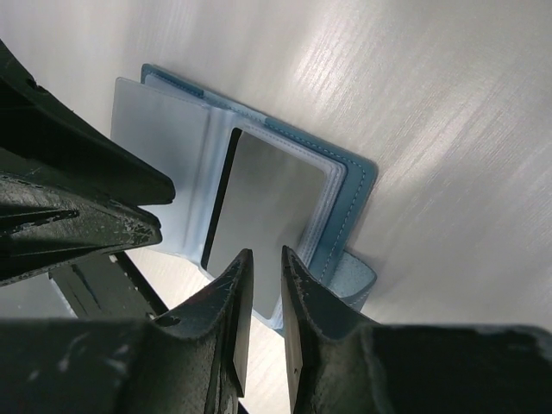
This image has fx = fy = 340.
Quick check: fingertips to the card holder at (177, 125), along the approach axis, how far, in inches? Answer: 3.1 in
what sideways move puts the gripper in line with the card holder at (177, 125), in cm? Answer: left: 5.2 cm
